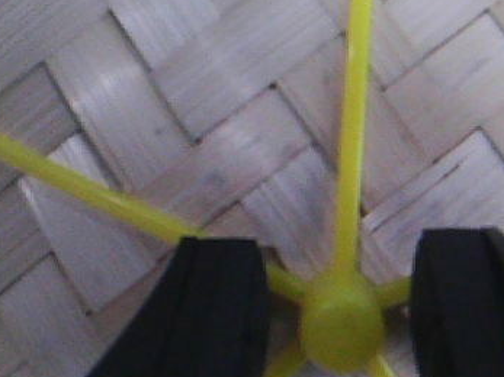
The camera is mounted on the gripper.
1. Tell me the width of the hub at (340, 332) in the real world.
1.3 centimetres.
